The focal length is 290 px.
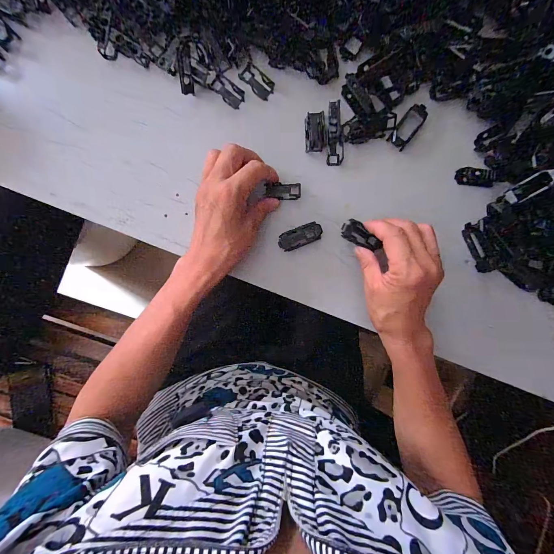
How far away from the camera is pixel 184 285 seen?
0.290m

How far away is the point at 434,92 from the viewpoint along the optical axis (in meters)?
0.320

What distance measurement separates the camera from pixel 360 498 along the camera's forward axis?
213mm

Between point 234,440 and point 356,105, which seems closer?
point 234,440

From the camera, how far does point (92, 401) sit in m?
0.296

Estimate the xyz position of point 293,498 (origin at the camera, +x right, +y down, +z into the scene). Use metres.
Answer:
(0.012, 0.161, 0.208)

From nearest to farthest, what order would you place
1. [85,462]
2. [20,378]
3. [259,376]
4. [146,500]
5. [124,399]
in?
[146,500] → [85,462] → [124,399] → [259,376] → [20,378]

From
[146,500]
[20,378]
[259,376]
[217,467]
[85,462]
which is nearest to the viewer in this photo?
[146,500]

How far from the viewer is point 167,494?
0.189 meters

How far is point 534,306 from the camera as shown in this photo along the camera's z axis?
1.134 feet

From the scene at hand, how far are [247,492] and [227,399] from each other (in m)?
0.164

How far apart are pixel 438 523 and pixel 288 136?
372mm

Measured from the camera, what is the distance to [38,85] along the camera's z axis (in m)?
0.321

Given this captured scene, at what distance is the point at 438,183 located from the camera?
33.7cm

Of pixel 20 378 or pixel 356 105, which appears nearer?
pixel 356 105

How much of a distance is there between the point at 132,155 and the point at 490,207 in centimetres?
41.3

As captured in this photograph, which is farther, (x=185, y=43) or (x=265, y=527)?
(x=185, y=43)

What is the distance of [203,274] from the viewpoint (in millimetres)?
285

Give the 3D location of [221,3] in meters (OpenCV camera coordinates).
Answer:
(-0.056, -0.275, 0.288)

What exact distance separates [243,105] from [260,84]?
1.17 inches

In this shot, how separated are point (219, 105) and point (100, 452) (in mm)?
366

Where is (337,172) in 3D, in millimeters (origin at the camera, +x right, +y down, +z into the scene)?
(70, -121, 331)
